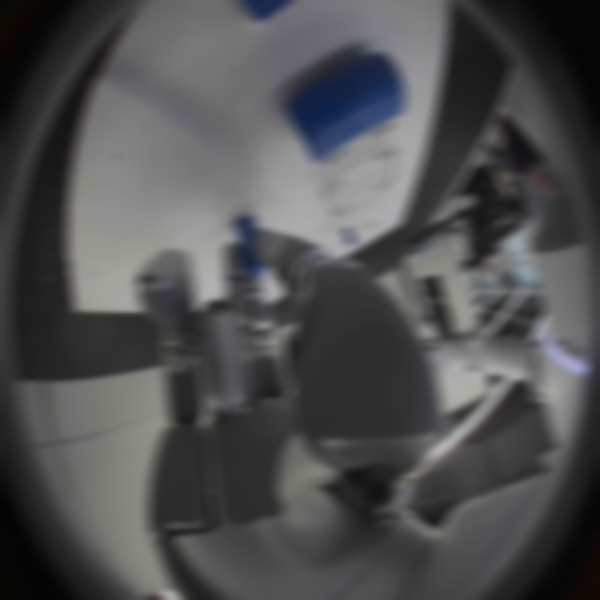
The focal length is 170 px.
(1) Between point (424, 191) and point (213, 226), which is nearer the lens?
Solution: point (213, 226)
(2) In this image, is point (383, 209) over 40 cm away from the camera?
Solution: no
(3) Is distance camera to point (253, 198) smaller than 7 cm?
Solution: no
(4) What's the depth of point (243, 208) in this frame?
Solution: 12.3 cm
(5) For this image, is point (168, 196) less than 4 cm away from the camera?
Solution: no
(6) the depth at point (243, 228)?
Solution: 12.7 cm
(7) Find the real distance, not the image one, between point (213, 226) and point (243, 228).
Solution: 2.6 cm
